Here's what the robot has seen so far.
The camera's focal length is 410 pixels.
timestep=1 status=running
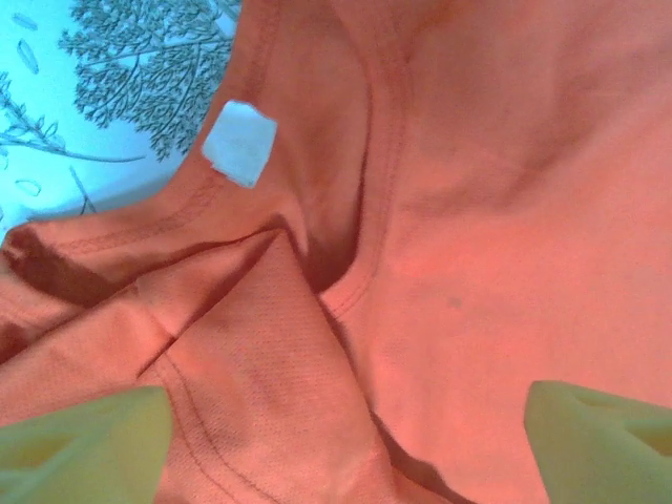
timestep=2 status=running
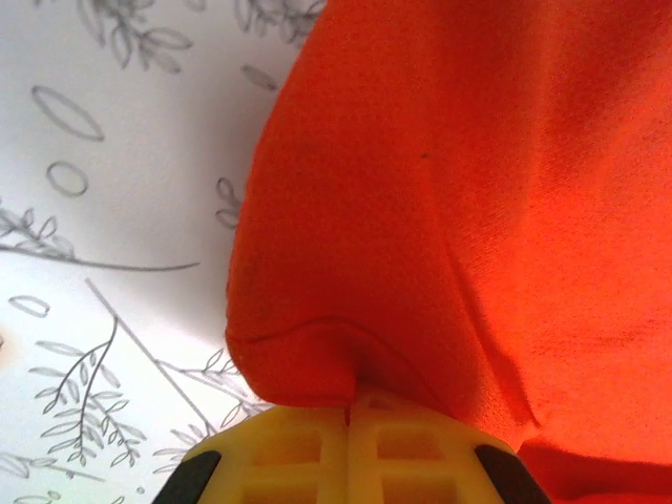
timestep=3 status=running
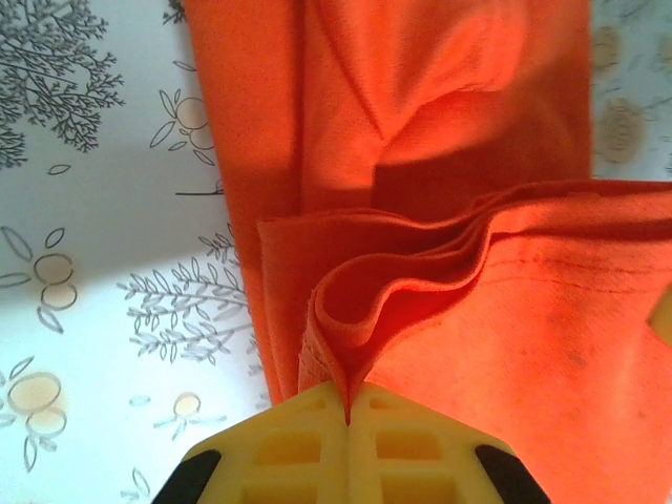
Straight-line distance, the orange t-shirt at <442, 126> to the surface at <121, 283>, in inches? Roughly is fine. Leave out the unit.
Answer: 5
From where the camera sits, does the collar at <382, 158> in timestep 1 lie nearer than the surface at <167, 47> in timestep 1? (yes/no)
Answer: no
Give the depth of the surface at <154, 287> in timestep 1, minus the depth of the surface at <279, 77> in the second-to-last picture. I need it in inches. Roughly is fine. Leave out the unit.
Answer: 3
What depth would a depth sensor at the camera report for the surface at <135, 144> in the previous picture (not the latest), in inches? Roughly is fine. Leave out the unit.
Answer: 3
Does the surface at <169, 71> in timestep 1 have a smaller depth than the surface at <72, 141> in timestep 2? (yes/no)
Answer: no
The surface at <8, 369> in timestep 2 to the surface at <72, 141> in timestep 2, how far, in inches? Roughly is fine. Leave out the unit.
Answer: 2
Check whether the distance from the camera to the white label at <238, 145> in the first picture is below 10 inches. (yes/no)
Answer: yes
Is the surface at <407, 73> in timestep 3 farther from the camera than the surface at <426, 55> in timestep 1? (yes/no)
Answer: no
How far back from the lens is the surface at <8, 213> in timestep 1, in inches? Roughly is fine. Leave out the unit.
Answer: 5
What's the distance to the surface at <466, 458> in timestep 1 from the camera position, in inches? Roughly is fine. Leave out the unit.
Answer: 8
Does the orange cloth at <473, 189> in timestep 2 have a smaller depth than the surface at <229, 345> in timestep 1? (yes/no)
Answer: yes
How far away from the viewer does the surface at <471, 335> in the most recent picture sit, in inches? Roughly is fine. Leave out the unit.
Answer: 5
